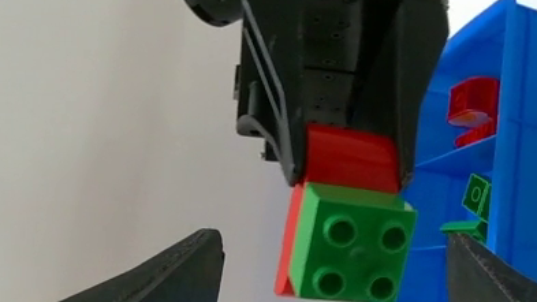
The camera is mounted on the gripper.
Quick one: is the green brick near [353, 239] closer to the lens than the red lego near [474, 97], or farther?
Closer

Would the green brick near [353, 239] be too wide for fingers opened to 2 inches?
No

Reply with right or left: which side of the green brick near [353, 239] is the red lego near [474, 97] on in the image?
Right

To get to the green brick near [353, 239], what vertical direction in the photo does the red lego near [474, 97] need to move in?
Down

